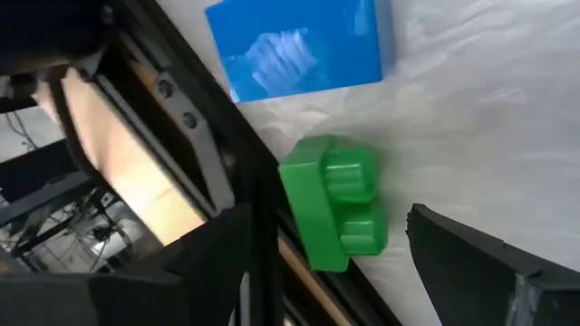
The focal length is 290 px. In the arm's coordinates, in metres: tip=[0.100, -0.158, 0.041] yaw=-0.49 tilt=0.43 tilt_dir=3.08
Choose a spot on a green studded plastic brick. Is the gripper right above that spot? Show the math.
Green studded plastic brick: pixel (329, 168)
Spot straight below the gripper: (336, 185)
Offset right in the image ≈ -0.005 m
Offset up in the image ≈ 0.005 m
Image right, in the arm's axes = (cos(yaw), sin(yaw)) = (cos(-0.49), sin(-0.49)) = (0.882, -0.471)
Image up, in the arm's axes = (-sin(yaw), cos(yaw)) = (0.471, 0.882)
Move = offset right × image right + offset up × image up = -0.005 × (0.882, -0.471) + 0.005 × (0.471, 0.882) = (-0.002, 0.007) m
Goal = tip + move = (0.100, -0.158) + (-0.002, 0.007) = (0.098, -0.151) m
Length of the move = √((-0.002)² + 0.007²) = 0.007 m
Lined up (within 0.02 m)? 0.007 < 0.02, so yes
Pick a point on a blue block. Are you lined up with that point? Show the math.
Blue block: pixel (296, 45)
Spot straight below the gripper: (336, 185)
Offset right in the image ≈ -0.015 m
Offset up in the image ≈ 0.056 m
Image right, in the arm's axes = (cos(yaw), sin(yaw)) = (cos(-0.49), sin(-0.49)) = (0.882, -0.471)
Image up, in the arm's axes = (-sin(yaw), cos(yaw)) = (0.471, 0.882)
Move = offset right × image right + offset up × image up = -0.015 × (0.882, -0.471) + 0.056 × (0.471, 0.882) = (0.013, 0.056) m
Goal = tip + move = (0.100, -0.158) + (0.013, 0.056) = (0.113, -0.102) m
Length of the move = √(0.013² + 0.056²) = 0.057 m
Lined up (within 0.02 m)? 0.057 ≥ 0.02, so no
